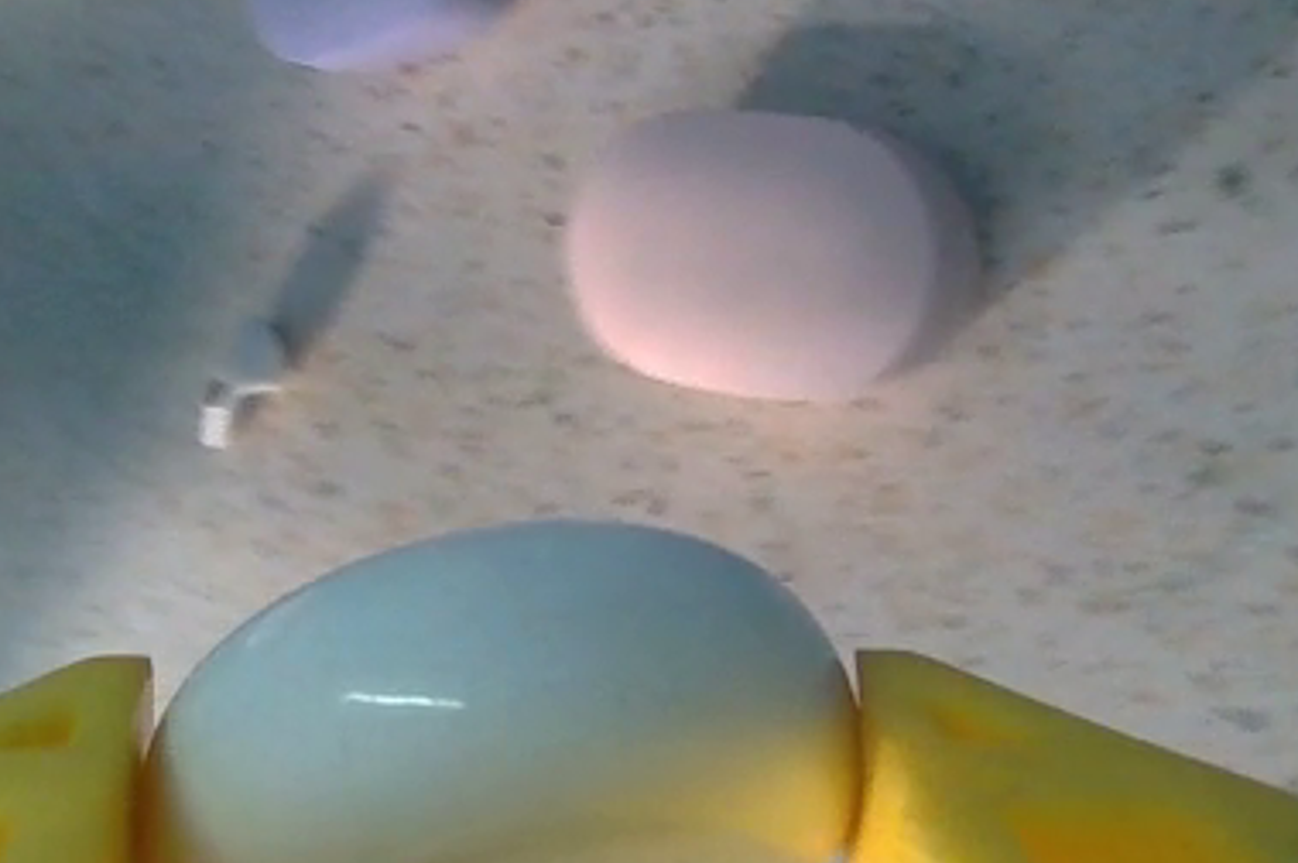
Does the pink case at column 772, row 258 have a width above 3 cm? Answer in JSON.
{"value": true}

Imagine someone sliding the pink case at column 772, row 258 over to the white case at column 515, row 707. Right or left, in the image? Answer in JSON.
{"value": "left"}

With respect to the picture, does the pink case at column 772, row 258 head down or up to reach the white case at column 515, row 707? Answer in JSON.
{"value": "down"}

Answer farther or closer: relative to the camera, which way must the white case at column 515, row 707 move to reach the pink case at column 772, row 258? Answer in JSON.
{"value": "farther"}

